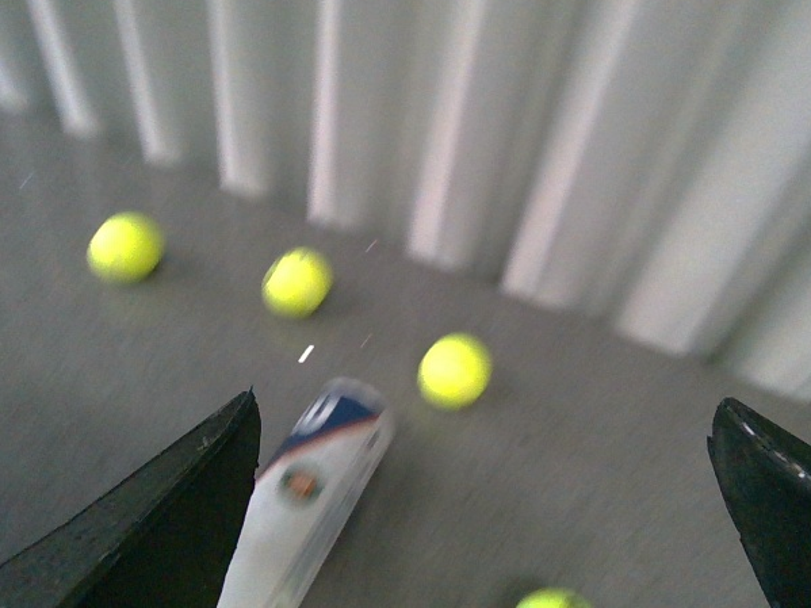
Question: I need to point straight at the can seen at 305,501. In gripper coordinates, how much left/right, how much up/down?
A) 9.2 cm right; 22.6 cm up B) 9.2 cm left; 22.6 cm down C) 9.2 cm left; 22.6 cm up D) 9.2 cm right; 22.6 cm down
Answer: B

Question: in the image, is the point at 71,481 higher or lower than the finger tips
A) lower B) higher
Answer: A

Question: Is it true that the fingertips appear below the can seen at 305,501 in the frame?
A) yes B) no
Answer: B

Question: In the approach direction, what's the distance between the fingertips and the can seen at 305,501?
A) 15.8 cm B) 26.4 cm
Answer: A

